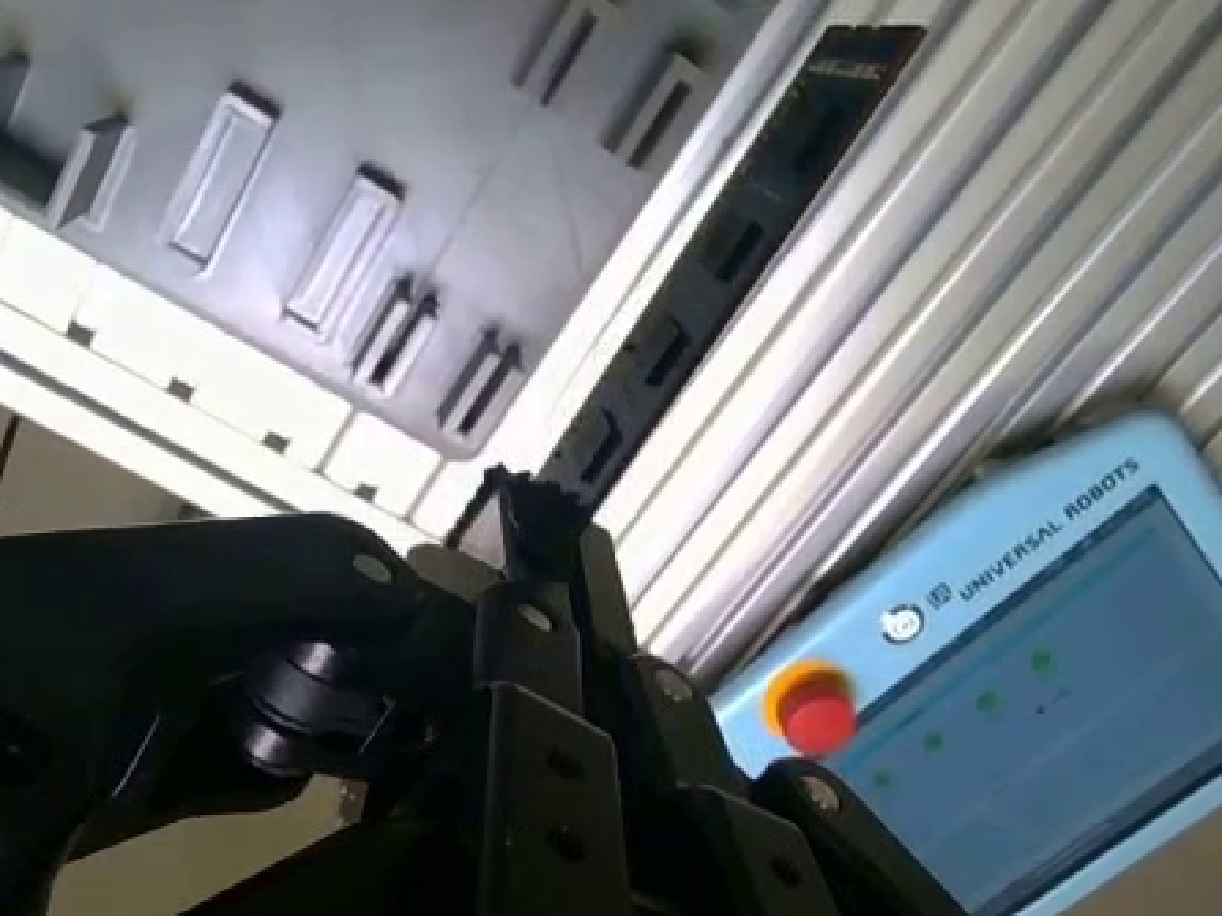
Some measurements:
> Hey, how wide's the red button @ column 818, row 715?
[A] 4 millimetres
[B] 8 millimetres
[C] 15 millimetres
[D] 27 millimetres
D
> Depth reading at the red button @ column 818, row 715?
[A] 419 millimetres
[B] 815 millimetres
[C] 1586 millimetres
[D] 215 millimetres
A
